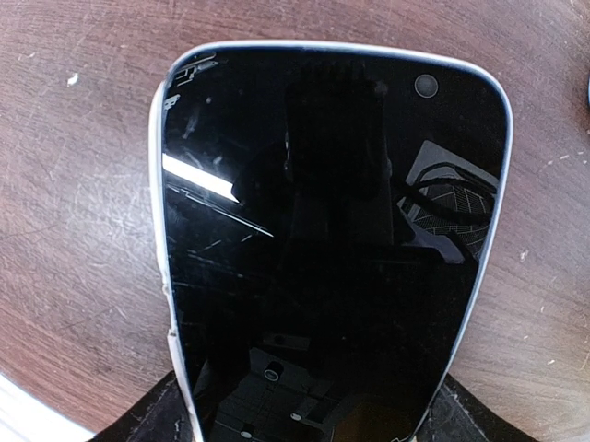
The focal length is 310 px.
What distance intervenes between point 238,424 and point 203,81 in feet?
0.350

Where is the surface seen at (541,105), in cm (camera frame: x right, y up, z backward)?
(7.4, 3.5, -7.1)

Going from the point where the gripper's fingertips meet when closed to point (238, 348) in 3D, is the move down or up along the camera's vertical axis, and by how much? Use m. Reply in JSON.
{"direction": "up", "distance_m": 0.017}

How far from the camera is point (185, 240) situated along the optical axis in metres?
0.079

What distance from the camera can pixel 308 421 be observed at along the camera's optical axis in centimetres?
9.0

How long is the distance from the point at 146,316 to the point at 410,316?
0.080 m

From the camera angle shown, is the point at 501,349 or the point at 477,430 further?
the point at 501,349

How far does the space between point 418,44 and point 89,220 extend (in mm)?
104

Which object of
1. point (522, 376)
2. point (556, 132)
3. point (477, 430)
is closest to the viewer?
point (477, 430)

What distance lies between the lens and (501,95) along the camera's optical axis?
0.233 ft

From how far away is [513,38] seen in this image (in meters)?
0.066

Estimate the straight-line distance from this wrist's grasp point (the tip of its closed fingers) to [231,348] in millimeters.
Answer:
28

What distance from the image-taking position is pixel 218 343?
0.085 metres

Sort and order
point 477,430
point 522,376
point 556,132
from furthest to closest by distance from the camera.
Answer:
point 522,376 > point 556,132 > point 477,430

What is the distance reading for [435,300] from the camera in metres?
0.083

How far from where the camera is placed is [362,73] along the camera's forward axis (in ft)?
0.227

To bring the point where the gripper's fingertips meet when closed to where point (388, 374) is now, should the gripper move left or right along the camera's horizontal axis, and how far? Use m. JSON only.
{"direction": "right", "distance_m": 0.026}

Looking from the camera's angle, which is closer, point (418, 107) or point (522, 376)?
point (418, 107)

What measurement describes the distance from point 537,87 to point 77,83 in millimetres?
137

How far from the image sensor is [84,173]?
76mm

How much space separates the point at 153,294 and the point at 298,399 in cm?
5.6

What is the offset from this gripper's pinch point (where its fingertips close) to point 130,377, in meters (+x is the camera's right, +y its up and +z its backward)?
(-0.064, -0.004, -0.002)

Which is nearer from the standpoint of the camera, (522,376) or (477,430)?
(477,430)

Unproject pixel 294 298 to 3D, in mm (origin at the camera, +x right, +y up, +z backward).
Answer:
(-1, -21, -81)

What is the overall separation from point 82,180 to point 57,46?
44mm

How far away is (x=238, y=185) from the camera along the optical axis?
7.5 cm

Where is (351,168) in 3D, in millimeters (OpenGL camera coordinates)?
(12, 12, -74)
